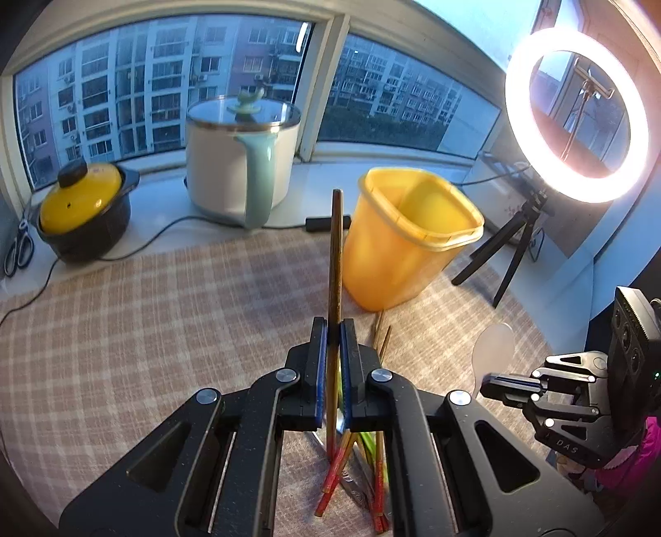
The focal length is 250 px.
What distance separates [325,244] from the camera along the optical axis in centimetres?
36.9

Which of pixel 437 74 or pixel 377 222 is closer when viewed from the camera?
pixel 377 222

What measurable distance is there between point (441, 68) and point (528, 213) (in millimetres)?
489

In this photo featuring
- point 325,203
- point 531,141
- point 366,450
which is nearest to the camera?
point 366,450

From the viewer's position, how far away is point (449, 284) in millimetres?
384

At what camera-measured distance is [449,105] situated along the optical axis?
0.657m

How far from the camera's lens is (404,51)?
1.424 ft

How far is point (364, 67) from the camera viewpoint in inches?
18.06

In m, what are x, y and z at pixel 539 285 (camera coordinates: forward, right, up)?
(0.473, 0.515, -0.059)

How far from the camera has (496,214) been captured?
20.36 inches

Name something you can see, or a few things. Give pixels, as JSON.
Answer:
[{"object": "chopstick", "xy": [336, 264]}]

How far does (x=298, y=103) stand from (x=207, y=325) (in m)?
0.458

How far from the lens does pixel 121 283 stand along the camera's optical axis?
0.234 m

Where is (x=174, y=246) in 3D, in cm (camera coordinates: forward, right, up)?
(29.4, -21.0, 2.0)

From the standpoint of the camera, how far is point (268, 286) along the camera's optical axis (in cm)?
29.6

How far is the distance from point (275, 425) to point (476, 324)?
0.373 meters

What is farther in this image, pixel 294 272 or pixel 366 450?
pixel 294 272

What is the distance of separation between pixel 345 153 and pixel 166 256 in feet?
1.564
